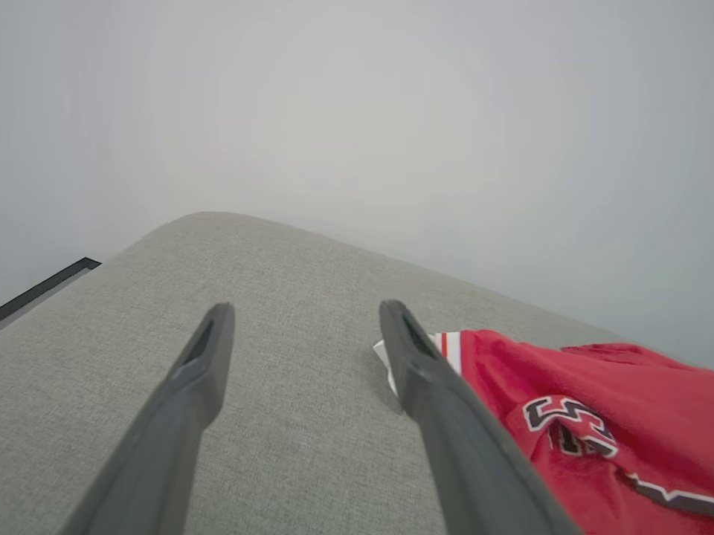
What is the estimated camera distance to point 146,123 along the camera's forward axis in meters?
0.586

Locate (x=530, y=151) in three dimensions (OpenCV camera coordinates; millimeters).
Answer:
(254, -172, 563)

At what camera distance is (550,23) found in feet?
1.596

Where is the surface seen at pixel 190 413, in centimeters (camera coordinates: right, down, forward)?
(-3.2, 2.8, 6.8)

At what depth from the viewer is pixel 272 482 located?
0.702ft

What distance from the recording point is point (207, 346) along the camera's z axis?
0.268 feet

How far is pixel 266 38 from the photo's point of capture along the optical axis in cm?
50.9

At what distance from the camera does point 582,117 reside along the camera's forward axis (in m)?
0.538

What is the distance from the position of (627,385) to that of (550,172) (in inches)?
15.58

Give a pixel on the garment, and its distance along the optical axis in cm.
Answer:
(616, 401), 25.0 cm

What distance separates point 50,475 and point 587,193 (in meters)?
0.695

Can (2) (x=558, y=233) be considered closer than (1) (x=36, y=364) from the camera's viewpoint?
No

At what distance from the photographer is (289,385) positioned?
270 mm

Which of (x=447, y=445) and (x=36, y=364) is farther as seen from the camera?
(x=36, y=364)

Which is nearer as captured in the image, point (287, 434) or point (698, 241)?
point (287, 434)

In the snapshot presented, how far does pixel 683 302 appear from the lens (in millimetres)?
657

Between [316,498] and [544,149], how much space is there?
55.2 cm

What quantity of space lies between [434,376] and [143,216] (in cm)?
75.6
